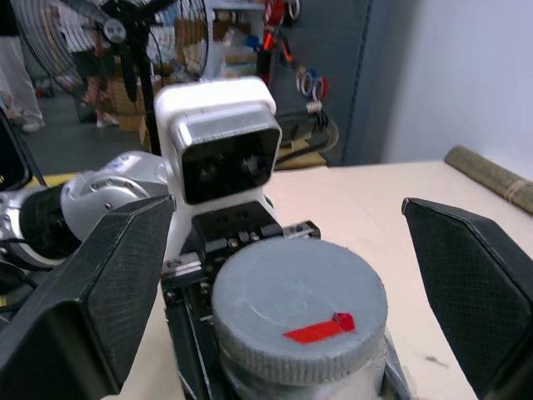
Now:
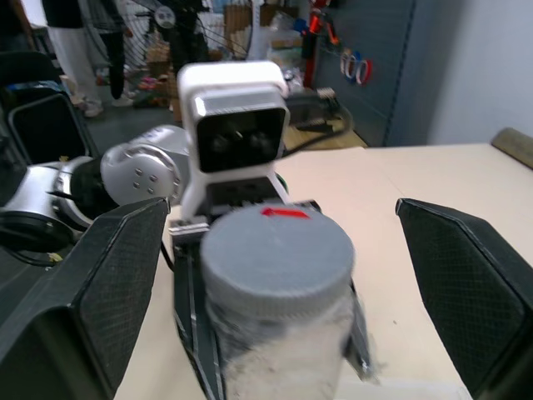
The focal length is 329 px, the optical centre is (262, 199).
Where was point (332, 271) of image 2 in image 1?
moved
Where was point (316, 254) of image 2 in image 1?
moved
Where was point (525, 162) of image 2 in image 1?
[477, 178]
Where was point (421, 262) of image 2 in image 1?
on the gripper
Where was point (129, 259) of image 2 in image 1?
on the gripper
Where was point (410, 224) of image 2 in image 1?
on the gripper
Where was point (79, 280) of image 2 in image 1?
on the gripper
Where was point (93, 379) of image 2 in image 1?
on the gripper
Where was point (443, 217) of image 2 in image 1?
on the gripper
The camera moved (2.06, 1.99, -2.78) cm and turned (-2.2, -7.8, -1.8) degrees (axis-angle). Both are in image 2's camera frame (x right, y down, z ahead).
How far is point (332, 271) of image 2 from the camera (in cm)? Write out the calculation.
Match in image 1: it moved, so can't triangulate
Estimated depth ≈ 8.9 cm
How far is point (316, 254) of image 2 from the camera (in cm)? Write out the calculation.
Match in image 1: it moved, so can't triangulate
Estimated depth ≈ 9.2 cm
